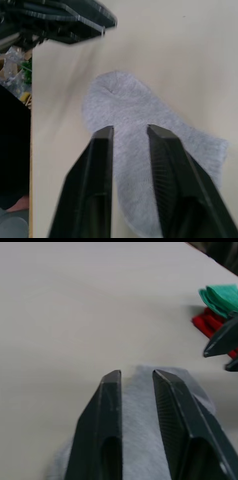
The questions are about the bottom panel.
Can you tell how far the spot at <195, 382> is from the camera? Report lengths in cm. 23.6
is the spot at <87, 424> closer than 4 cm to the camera no
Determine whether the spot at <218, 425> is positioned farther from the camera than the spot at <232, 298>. no
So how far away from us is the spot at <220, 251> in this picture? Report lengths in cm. 87.3
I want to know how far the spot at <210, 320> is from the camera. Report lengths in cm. 33.1
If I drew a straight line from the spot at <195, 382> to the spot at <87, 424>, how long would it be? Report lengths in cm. 20.2
